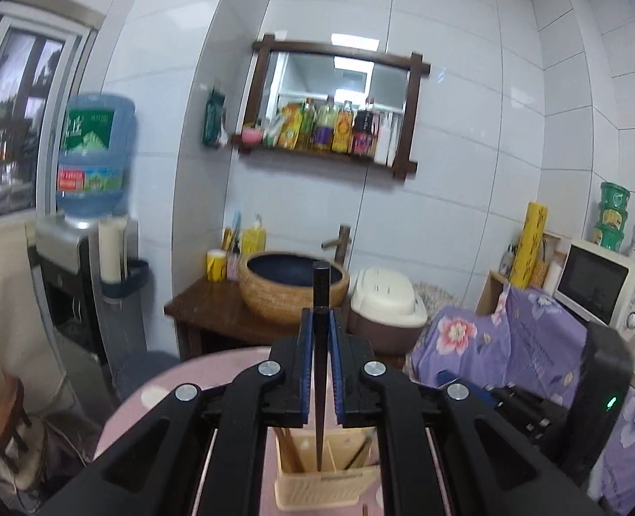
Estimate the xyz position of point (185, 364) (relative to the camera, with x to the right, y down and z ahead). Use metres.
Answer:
(-0.320, 0.260, 0.561)

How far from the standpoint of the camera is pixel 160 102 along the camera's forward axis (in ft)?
2.168

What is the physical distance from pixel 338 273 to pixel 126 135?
88.9 centimetres

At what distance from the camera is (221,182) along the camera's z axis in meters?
1.054

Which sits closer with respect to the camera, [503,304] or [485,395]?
[485,395]

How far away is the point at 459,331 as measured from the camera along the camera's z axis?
720mm

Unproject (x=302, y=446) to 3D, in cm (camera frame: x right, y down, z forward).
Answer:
(-2.1, 25.7, 30.2)

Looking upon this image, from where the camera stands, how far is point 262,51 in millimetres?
908

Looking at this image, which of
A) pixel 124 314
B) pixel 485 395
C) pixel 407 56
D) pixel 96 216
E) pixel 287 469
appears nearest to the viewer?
pixel 485 395

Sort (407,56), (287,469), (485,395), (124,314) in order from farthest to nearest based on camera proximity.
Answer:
(407,56), (124,314), (287,469), (485,395)

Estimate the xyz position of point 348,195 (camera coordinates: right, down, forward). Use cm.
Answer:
(13.0, -25.8, 108.9)

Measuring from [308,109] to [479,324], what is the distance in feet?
3.285

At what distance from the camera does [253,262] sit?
3.129ft

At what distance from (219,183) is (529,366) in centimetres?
139.0

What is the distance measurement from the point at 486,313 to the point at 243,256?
1.128m

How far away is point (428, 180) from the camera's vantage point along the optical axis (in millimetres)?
1037

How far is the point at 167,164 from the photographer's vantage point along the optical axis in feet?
2.357

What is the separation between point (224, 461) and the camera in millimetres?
43

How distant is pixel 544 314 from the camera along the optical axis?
672mm

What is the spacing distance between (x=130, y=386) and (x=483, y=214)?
1.590 meters

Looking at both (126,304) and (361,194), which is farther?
(361,194)

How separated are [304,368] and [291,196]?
1077mm
